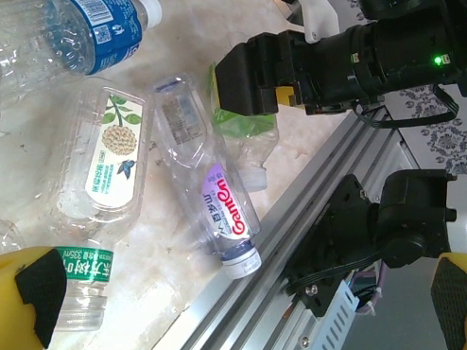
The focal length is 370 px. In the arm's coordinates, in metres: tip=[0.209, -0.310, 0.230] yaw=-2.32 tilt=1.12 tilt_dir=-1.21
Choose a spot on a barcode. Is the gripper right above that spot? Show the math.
Barcode: at (96, 11)
Going straight down, the gripper lands at: (20, 299)
Gap right in the picture ~ -0.015 m (measured in the arm's xy plane; from this camera angle, the point appears right of the landing spot)
Gap up in the picture ~ 0.187 m
Picture right, in the arm's axes = (cos(yaw), sin(yaw)) = (cos(-2.32), sin(-2.32)) = (-0.681, -0.732)
Picture up, in the arm's axes = (-sin(yaw), cos(yaw)) = (0.732, -0.681)
Move = gap right * picture right + gap up * picture up = -0.015 * (-0.681, -0.732) + 0.187 * (0.732, -0.681) = (0.147, -0.116) m
New position = tip + move = (0.209, -0.310) + (0.147, -0.116) = (0.356, -0.426) m
Length of the move = sqrt(0.147**2 + (-0.116)**2) = 0.187 m
Lined up (within 0.02 m)? 0.187 >= 0.02, so no
